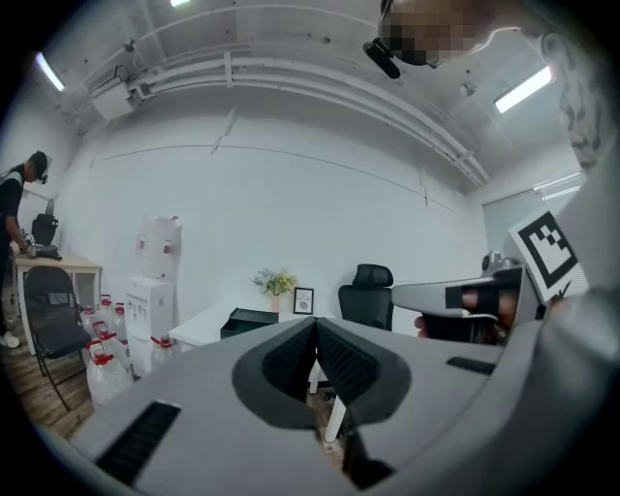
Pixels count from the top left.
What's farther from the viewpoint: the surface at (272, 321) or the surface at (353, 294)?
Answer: The surface at (353, 294) is farther.
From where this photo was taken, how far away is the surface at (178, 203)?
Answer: Looks like 1000 millimetres.
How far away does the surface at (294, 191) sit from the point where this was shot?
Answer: 1224 millimetres, roughly.
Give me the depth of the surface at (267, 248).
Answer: Around 1122 millimetres.
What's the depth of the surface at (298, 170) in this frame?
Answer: 1260 millimetres, roughly.
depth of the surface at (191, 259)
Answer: 979 millimetres, roughly.
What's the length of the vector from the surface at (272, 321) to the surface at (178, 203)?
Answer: Estimated: 1280 millimetres.
